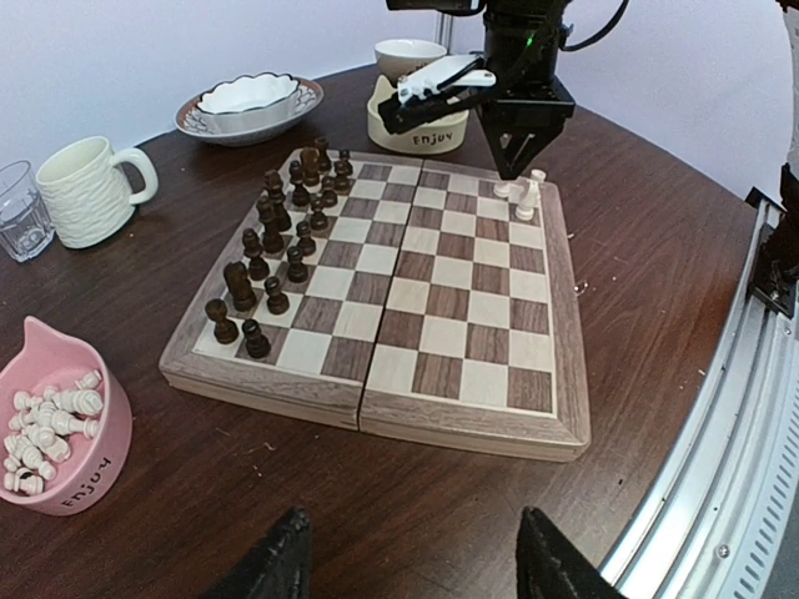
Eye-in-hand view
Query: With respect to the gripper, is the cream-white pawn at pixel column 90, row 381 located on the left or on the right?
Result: Left
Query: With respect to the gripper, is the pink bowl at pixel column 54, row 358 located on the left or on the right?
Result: Left
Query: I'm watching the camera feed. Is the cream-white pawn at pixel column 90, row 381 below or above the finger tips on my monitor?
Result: Above
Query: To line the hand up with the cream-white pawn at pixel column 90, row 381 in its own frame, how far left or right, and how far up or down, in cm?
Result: Left: 23.3cm / down: 5.8cm
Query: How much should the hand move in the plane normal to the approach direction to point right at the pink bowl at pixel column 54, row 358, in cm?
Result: Left: 27.1cm / down: 4.3cm
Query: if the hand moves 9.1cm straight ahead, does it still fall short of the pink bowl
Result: Yes
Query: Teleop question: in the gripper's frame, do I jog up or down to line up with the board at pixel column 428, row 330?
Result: Down
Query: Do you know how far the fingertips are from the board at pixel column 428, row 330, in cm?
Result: 19.3cm
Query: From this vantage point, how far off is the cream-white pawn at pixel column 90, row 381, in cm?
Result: 24.0cm
